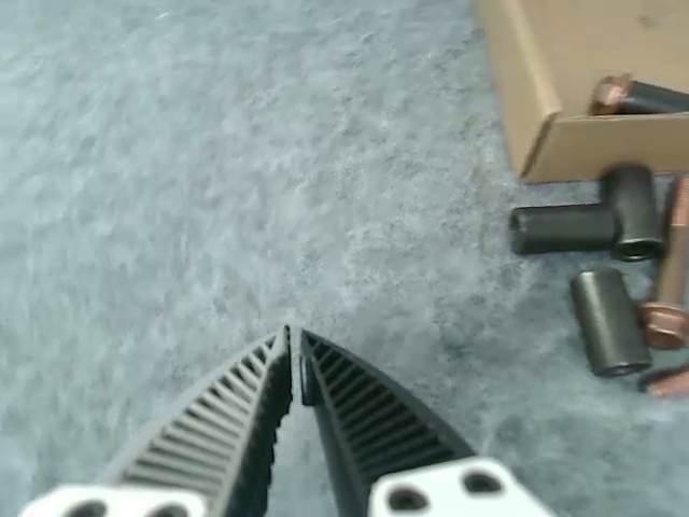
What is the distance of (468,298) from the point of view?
0.595 ft

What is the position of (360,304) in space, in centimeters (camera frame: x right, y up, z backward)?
(0.6, -1.6, -18.5)

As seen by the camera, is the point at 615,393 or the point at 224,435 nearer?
the point at 224,435

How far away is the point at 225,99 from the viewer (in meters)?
0.243

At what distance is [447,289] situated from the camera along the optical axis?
0.604 ft

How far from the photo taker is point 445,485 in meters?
0.073

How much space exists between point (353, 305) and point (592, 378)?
8.5 centimetres

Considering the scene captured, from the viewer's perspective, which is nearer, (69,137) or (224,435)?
(224,435)

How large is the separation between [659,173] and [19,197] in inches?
11.05

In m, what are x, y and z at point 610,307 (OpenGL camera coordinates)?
(0.090, -0.015, -0.163)

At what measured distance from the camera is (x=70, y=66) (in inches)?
10.65

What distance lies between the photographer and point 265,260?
0.198 m

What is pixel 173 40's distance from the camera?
268 millimetres

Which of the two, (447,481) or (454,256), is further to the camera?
(454,256)

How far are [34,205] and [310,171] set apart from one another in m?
0.129

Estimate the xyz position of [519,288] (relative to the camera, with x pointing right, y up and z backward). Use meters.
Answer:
(0.066, -0.010, -0.181)

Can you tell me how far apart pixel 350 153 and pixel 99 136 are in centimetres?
12.7

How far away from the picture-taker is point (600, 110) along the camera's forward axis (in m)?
0.203

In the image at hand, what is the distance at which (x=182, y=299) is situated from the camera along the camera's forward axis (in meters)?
0.194

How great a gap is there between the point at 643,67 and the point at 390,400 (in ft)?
0.700

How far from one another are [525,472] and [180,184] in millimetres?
180

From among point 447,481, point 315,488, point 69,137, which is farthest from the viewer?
point 69,137

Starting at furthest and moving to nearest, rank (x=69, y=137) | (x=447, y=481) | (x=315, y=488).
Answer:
(x=69, y=137) → (x=315, y=488) → (x=447, y=481)
